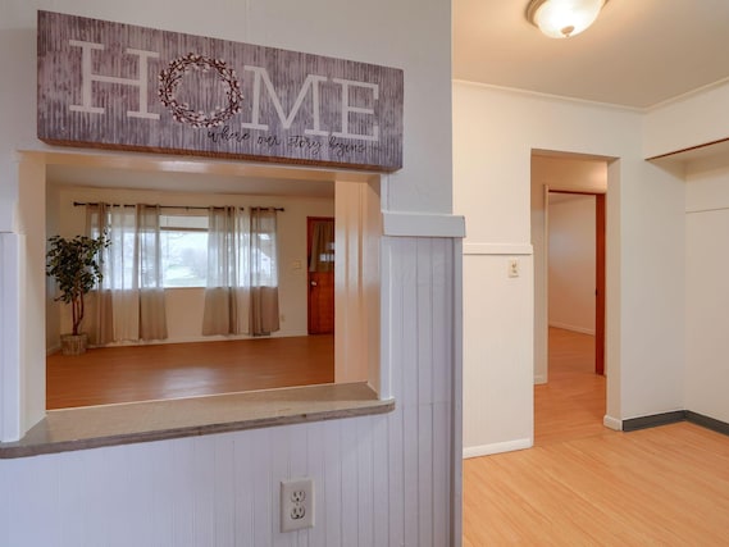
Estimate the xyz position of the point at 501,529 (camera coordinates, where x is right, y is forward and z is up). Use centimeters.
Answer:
(62, 176, -115)

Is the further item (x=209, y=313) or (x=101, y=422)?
(x=209, y=313)

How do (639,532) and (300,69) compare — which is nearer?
(300,69)

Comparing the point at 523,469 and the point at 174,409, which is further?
the point at 523,469

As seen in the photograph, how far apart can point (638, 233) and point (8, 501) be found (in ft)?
11.3

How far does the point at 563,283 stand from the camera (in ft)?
23.0

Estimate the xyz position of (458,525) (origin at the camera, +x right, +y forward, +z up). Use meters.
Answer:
(0.29, 1.20, -0.77)

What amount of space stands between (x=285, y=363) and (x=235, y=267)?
2020mm

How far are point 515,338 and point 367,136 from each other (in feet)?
6.21

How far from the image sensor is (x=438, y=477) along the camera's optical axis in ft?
3.95

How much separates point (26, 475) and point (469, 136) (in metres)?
2.43

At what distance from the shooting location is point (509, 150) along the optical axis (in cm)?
248

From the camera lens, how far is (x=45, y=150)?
90 cm

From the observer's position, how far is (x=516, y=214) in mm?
2509

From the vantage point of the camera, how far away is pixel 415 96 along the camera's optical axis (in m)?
1.15

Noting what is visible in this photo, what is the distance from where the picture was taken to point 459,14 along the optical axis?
5.56 ft

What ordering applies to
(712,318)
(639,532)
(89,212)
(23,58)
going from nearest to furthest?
(23,58), (639,532), (712,318), (89,212)

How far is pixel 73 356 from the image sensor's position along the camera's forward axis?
490 centimetres

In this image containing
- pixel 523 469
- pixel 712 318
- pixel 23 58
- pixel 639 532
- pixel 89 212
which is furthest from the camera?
pixel 89 212

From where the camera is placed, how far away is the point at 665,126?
8.73 feet

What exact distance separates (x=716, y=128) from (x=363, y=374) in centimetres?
265

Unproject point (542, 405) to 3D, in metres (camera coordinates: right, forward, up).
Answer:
(1.50, 3.30, -1.11)

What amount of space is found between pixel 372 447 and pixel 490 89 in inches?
87.4
